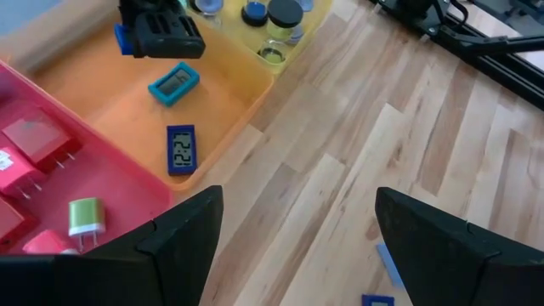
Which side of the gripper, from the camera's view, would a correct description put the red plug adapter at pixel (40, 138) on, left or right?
Left
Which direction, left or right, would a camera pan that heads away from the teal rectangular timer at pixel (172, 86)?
Right
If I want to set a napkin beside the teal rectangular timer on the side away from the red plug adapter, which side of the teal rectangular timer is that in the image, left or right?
Right
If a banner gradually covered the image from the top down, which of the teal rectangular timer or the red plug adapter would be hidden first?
The teal rectangular timer
